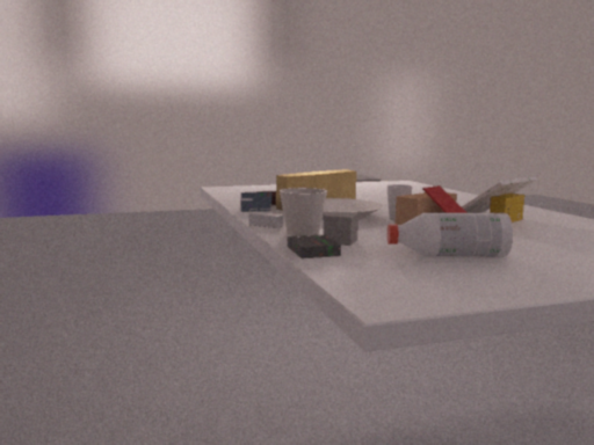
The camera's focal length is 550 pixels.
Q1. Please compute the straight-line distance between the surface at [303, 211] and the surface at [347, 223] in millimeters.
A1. 96

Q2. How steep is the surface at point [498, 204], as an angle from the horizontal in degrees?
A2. 90

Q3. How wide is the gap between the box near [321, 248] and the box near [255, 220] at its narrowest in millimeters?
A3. 152

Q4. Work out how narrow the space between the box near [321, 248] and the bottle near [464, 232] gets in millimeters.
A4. 70

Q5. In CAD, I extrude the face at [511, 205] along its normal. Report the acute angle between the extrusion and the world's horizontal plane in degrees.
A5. 0

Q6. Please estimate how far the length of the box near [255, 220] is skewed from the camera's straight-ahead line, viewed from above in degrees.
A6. 59

